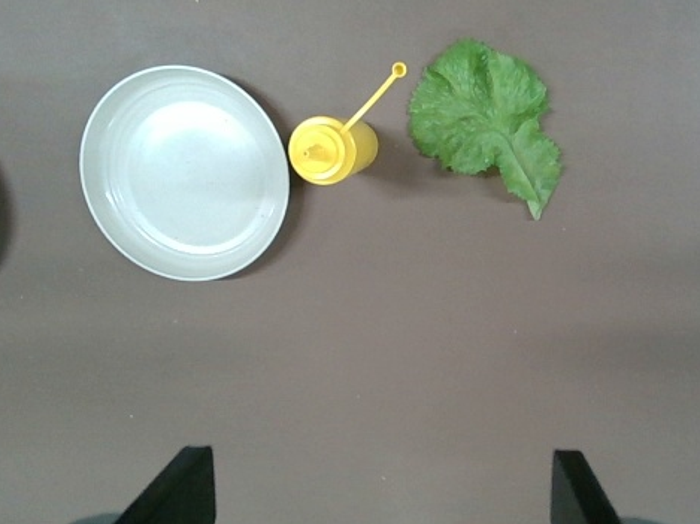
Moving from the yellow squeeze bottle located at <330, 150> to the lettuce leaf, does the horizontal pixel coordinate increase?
yes

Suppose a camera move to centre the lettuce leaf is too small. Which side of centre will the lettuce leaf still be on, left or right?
right

